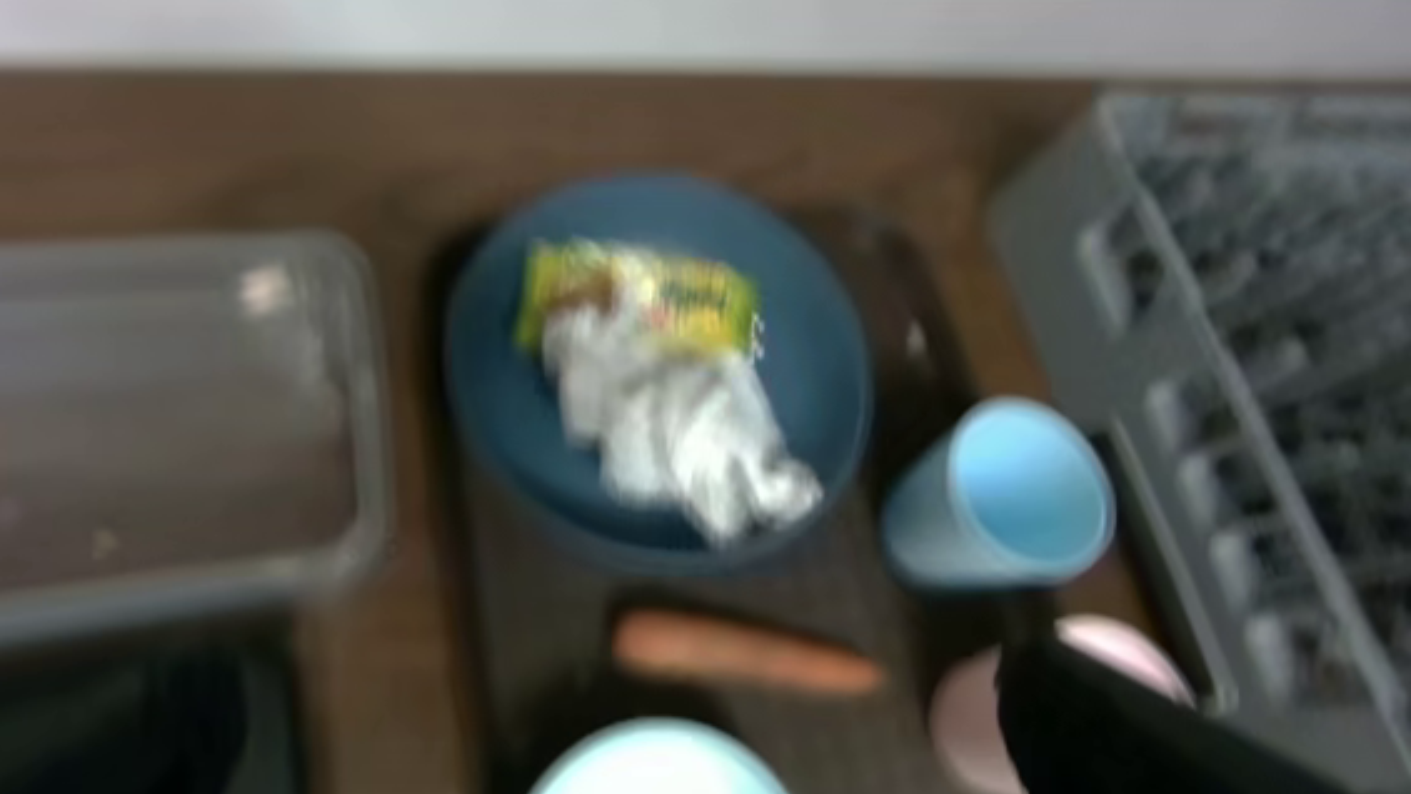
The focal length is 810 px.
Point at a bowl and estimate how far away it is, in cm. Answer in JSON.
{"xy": [675, 213], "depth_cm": 42.9}
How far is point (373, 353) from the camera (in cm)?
39.0
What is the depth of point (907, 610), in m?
0.406
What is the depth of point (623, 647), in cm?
35.0
